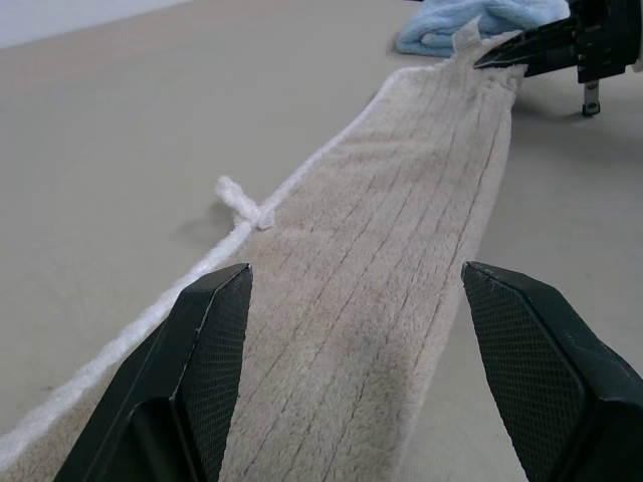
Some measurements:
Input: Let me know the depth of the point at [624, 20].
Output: About 25.0 cm from the camera.
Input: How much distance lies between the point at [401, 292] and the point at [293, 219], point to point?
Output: The distance is about 7.2 cm.
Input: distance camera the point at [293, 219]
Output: It's 20.5 cm away.
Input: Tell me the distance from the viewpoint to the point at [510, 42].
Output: Depth: 30.6 cm.
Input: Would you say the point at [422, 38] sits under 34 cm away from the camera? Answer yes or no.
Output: No
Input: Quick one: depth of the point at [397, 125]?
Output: It's 28.9 cm away.
